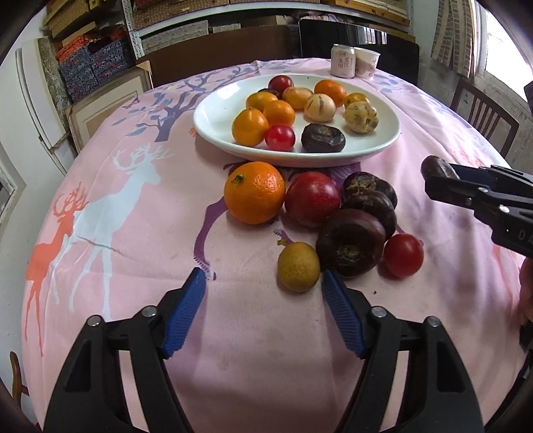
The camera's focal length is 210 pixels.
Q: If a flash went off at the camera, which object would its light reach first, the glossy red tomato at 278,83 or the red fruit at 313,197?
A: The red fruit
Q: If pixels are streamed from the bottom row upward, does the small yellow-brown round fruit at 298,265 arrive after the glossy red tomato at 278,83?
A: No
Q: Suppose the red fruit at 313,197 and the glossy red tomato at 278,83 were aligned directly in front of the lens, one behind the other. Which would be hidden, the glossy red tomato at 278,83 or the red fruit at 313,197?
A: The glossy red tomato
